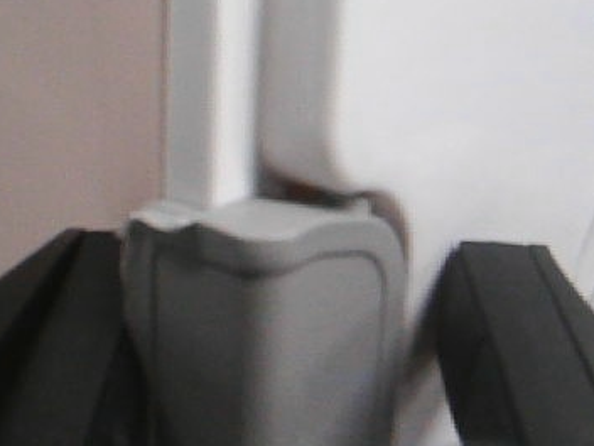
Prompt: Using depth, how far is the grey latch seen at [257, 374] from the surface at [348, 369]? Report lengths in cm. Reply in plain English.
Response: From the grey latch seen at [257, 374] to the surface at [348, 369] it is 1.3 cm.

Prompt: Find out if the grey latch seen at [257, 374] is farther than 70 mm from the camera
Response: Yes.

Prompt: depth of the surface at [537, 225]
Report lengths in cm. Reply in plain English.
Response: From the viewpoint of this photo, the surface at [537, 225] is 14.3 cm away.

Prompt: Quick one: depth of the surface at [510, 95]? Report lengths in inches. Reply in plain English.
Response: The distance between the lens and the surface at [510, 95] is 4.8 in.

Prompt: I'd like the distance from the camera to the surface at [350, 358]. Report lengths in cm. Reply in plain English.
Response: From where the picture was taken, the surface at [350, 358] is about 10.0 cm away.

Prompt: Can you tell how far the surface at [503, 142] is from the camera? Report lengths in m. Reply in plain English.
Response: The surface at [503, 142] appears at a camera distance of 0.124 m.

